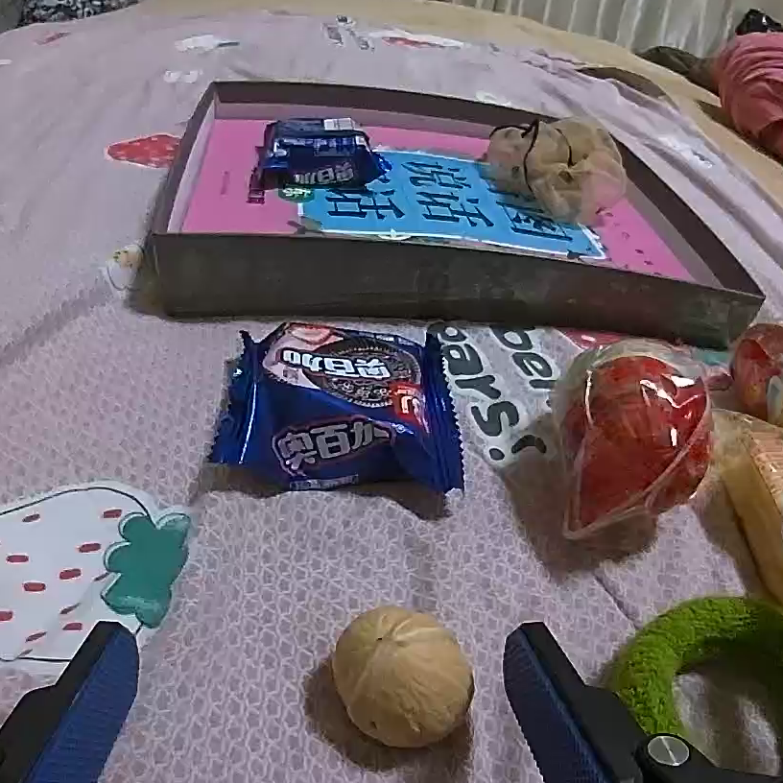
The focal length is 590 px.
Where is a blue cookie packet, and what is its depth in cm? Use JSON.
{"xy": [337, 421], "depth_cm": 16.4}
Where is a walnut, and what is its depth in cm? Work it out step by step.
Location: (404, 687)
Opposite edges: (343, 707), (461, 647)
Apparent size = sqrt((461 - 343)^2 + (707 - 647)^2) = 132 px
Real size ≈ 2.8 cm
Distance = focal length * real size / apparent size = 590 * 2.8 / 132 = 12.5 cm
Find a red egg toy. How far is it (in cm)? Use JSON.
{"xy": [639, 440], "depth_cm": 14.4}
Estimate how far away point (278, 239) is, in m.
0.214
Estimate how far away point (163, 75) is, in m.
0.417
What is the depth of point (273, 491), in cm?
17.0
